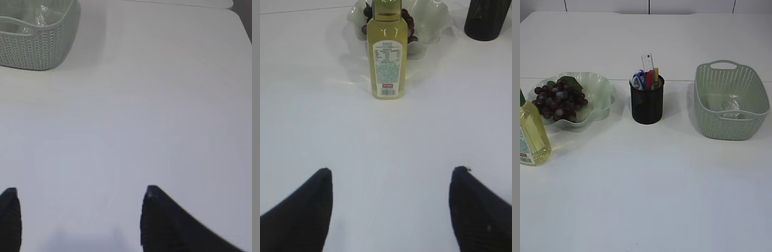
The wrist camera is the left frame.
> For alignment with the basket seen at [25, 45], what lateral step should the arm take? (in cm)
7.5 cm left.
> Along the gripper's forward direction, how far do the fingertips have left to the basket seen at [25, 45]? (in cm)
35.6 cm.
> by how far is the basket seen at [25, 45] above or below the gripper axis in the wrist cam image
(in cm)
1.0 cm up.
